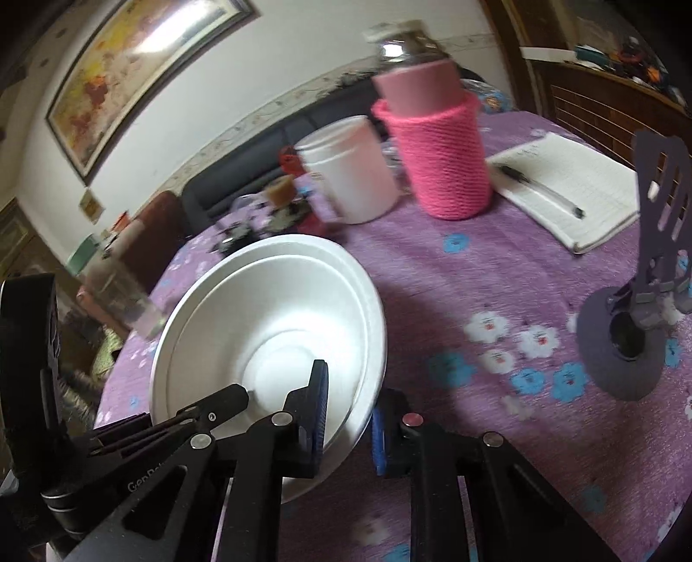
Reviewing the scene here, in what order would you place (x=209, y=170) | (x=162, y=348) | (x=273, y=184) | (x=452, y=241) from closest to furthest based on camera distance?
(x=162, y=348)
(x=452, y=241)
(x=273, y=184)
(x=209, y=170)

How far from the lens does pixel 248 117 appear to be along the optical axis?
1.20 metres

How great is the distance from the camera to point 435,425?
0.07 metres

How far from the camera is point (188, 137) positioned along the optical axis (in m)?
1.24

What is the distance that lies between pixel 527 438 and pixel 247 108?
1699mm

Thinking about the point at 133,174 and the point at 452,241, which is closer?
the point at 452,241

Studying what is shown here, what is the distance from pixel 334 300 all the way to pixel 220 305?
85mm

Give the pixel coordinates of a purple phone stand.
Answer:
[635,311]

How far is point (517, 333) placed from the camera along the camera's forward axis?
0.14m

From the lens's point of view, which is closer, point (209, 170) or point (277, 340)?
point (277, 340)

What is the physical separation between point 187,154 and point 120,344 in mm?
1341

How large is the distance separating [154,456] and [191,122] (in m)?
1.80

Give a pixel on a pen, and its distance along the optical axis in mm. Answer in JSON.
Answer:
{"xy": [513, 174], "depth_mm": 213}

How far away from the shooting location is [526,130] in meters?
0.27

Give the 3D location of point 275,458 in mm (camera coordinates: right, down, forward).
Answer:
(-18, 44, 61)

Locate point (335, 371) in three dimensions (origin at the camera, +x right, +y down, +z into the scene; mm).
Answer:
(-4, 42, 149)

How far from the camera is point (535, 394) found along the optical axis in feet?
0.36

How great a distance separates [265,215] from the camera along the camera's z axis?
11.68 inches

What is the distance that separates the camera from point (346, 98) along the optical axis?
1.01 metres
